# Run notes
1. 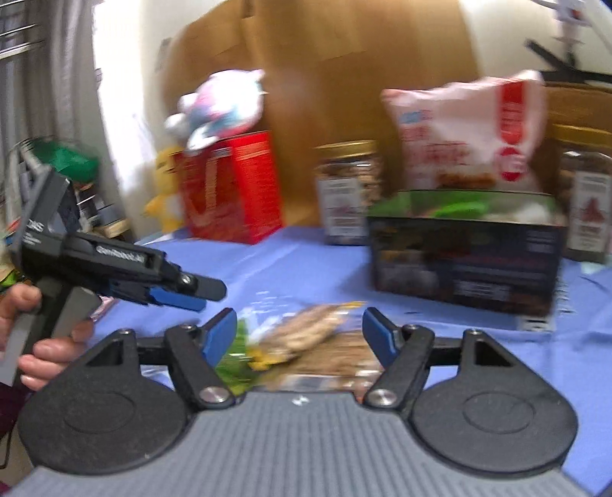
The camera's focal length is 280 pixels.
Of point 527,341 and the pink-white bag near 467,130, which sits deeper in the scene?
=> pink-white bag near 467,130
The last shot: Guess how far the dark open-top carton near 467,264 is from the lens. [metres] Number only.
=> 0.226
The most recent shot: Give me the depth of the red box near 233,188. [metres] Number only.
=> 0.492
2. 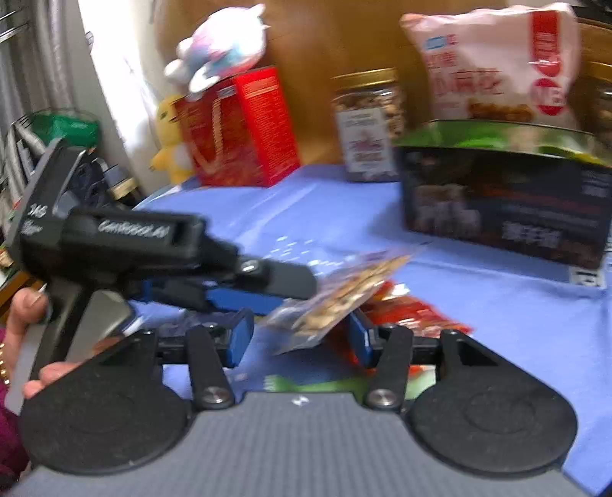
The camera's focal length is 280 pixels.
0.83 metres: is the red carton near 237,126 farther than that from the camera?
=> No
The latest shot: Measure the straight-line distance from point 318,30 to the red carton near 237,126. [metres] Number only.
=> 0.218
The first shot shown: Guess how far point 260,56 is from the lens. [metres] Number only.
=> 0.482
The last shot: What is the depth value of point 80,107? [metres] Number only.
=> 0.724
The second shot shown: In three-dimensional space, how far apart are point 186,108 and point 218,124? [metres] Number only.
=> 0.098
